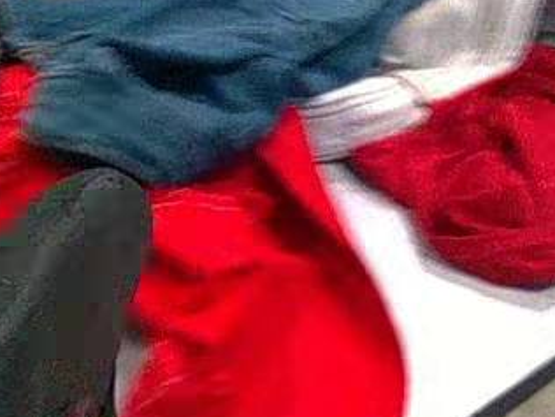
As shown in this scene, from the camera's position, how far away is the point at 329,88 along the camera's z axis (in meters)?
0.42

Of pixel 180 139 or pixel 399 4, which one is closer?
pixel 180 139

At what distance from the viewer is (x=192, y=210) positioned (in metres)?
0.28

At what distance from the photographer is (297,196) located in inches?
13.18

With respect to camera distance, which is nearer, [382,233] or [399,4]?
[382,233]

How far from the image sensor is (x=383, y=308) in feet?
0.92

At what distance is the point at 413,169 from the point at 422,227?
1.70 inches

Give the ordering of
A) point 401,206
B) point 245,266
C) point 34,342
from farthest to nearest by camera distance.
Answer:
point 401,206, point 245,266, point 34,342

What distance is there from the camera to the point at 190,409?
220 millimetres

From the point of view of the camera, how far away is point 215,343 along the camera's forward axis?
23.4 centimetres

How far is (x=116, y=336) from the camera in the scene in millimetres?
93

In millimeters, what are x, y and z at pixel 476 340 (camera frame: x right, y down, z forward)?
(81, 53, 286)

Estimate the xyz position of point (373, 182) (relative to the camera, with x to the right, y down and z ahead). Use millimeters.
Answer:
(54, -15, 402)

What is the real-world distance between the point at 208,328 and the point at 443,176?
19.1 cm

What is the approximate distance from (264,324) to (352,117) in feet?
0.61

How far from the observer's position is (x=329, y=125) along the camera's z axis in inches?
16.20

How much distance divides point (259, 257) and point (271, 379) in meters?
0.05

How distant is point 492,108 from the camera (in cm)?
41.9

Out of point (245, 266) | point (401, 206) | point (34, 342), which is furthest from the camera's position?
point (401, 206)

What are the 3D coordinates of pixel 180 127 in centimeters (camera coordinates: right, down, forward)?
(-4.1, -3.4, 30.0)

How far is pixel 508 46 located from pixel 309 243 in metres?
0.23

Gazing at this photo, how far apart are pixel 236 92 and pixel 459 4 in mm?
212
